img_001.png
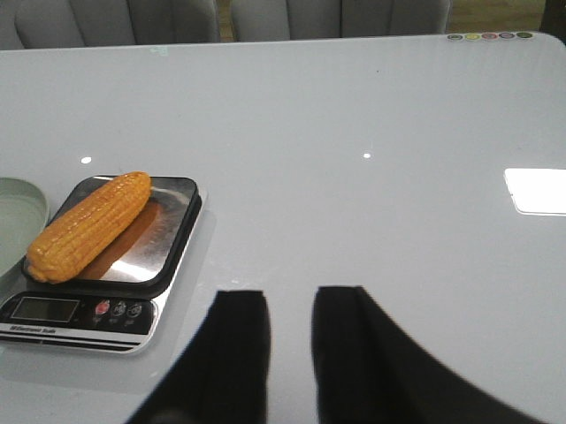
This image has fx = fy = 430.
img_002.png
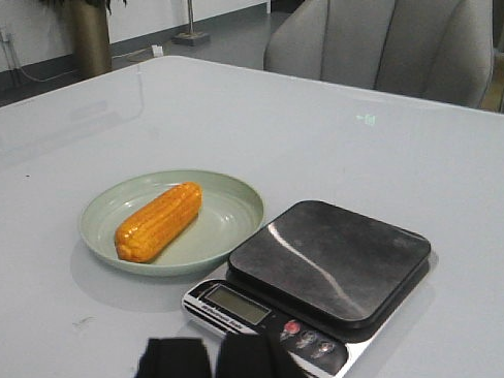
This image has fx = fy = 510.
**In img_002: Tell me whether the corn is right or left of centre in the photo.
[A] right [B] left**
[B]

